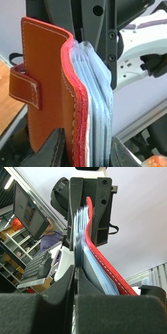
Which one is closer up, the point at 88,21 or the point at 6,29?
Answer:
point at 88,21
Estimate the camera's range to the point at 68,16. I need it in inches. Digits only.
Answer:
8.7
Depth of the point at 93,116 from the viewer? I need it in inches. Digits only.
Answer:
4.2
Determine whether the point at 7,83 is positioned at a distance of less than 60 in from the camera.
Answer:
Yes
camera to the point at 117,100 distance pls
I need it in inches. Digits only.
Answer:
37.3
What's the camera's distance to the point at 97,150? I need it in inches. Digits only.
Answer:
4.2
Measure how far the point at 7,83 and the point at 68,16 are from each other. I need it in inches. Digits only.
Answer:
25.2
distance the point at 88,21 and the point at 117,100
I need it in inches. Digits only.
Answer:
29.2
